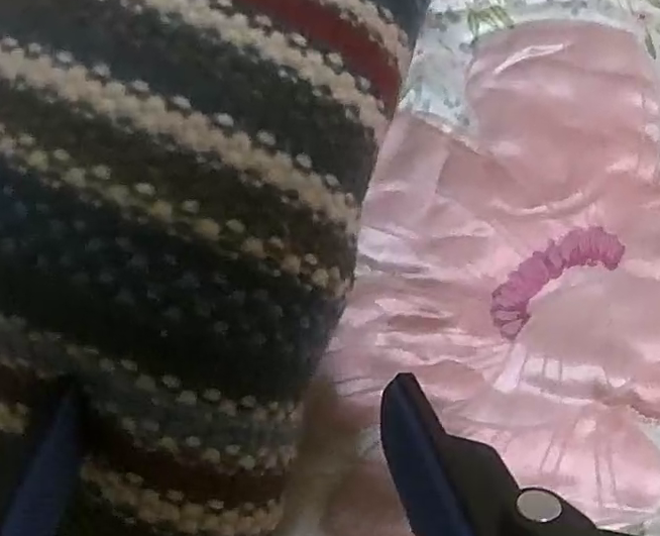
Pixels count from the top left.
The spot at pixel column 290, row 326 appears at a camera distance of 12 cm.
The camera sees the spot at pixel column 17, row 220 at a depth of 11 cm.
The depth of the spot at pixel column 393, row 189 minus the depth of the spot at pixel column 239, row 259 comes out to 7 cm.
The spot at pixel column 97, row 527 has a depth from the camera of 11 cm.
Looking through the camera, the spot at pixel column 138, row 26 is about 11 cm away.
The spot at pixel column 155, row 422 appears at a camera distance of 11 cm.
From the spot at pixel column 155, row 422 to the spot at pixel column 17, row 220 it is 5 cm.
